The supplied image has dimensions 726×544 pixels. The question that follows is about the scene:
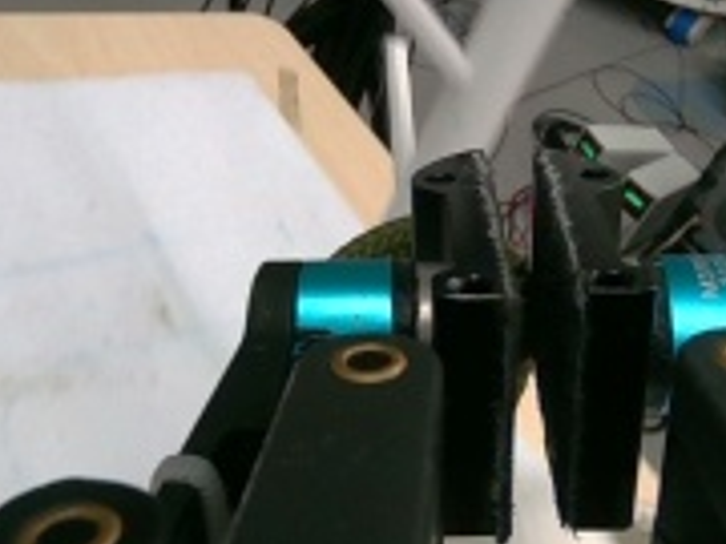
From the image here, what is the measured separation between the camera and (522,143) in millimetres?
1939

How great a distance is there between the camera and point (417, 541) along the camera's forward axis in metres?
0.06

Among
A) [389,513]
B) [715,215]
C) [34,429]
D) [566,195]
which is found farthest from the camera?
[715,215]

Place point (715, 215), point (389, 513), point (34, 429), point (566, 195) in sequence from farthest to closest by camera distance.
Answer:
point (715, 215)
point (34, 429)
point (566, 195)
point (389, 513)

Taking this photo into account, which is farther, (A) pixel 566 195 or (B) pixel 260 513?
(A) pixel 566 195

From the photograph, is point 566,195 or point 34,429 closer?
point 566,195

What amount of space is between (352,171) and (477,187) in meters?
0.42

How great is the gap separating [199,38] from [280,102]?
7.5cm

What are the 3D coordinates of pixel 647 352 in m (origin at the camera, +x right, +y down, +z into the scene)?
(0.028, 0.008, 0.083)

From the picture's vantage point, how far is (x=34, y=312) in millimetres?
373

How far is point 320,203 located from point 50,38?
197 mm

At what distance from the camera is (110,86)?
0.50m

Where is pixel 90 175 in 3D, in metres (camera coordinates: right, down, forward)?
(-0.132, -0.047, 0.441)

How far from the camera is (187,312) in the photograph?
1.307 feet

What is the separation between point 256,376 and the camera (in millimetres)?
84

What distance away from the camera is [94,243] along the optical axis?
409mm

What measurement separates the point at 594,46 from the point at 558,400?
2.48m

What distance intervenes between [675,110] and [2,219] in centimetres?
216.2

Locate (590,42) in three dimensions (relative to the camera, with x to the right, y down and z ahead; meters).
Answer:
(0.642, -0.645, 2.415)

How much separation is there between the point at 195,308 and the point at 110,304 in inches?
1.41

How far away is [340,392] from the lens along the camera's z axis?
0.229ft

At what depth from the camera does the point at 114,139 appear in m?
0.47

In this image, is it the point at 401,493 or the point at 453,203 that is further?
the point at 453,203
